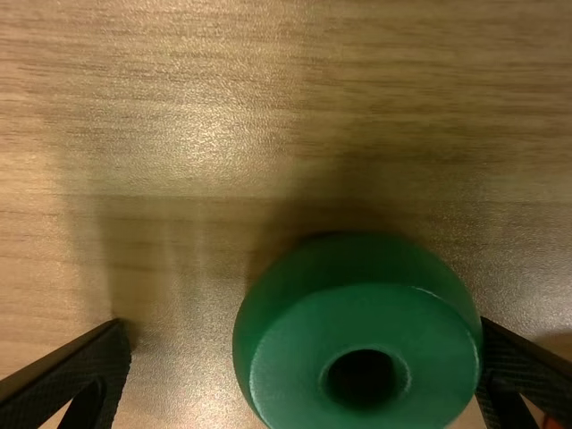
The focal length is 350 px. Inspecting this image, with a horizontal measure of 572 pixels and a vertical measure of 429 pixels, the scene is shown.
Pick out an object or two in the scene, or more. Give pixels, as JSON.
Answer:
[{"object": "dark green ring", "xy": [357, 313]}]

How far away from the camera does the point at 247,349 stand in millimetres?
74

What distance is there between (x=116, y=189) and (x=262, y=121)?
36mm

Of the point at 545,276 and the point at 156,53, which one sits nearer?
the point at 156,53

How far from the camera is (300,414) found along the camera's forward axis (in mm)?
77

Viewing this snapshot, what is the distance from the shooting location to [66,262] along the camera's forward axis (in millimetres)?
85

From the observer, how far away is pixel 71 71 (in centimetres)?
6.9

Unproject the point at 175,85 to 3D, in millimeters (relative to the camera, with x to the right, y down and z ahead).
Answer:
(-23, -26, 70)

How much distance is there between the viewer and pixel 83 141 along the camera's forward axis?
0.074m

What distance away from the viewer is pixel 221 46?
0.222 feet

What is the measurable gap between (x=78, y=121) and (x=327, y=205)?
5.6cm

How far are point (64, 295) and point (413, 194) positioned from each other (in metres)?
0.090

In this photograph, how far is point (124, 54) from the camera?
0.068 m

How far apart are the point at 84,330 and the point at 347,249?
73mm

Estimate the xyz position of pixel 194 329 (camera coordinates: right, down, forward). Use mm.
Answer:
(-25, 31, 93)

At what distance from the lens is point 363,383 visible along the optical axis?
0.080m
